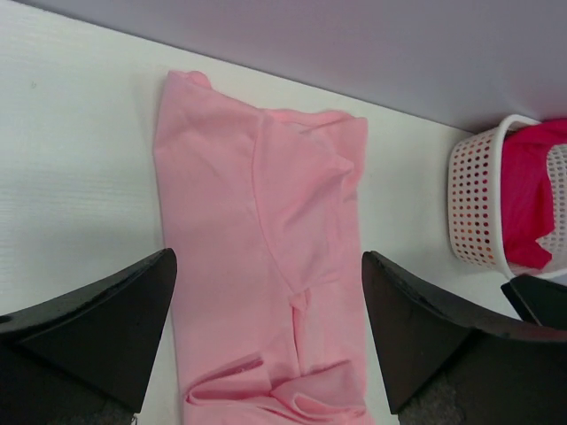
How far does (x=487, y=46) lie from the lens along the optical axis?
11.50 inches

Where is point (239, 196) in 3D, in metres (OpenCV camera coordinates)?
(-0.040, -0.019, 0.332)

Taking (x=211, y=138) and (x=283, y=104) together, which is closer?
(x=211, y=138)

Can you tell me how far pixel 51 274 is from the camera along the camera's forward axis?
246mm

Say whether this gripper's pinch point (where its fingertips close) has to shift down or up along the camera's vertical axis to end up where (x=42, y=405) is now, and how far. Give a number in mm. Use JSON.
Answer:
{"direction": "down", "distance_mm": 21}

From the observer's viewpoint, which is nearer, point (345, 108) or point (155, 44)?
point (155, 44)

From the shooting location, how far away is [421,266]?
49.6 centimetres

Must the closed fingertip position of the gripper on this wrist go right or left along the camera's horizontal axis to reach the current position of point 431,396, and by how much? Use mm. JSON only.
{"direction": "right", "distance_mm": 40}

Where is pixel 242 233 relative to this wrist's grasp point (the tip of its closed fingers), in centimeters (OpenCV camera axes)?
(-3.3, -0.1, 18.4)

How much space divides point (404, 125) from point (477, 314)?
1.456 ft

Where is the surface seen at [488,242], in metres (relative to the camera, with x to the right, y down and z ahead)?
(0.283, 0.035, 0.472)

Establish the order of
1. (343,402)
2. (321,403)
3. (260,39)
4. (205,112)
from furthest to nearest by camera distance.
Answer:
(343,402)
(321,403)
(205,112)
(260,39)

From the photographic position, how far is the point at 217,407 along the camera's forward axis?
30.1 centimetres

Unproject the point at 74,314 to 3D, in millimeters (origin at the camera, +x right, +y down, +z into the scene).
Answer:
(-47, 22, 79)

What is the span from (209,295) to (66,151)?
16.2 centimetres

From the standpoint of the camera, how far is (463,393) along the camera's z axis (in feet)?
0.219

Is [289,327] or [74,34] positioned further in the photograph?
[289,327]

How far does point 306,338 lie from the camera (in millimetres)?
375

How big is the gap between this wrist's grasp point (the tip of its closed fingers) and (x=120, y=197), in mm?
177

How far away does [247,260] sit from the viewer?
0.336 meters

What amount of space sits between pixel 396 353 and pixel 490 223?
1.421 feet

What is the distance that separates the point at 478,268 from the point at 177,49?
0.569m

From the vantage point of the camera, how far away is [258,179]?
342 mm

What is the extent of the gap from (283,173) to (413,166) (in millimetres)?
227

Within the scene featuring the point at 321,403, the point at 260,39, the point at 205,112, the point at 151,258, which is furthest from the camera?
the point at 321,403

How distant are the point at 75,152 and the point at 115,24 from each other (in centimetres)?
10.3

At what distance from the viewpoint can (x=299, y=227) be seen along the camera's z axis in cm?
37.1
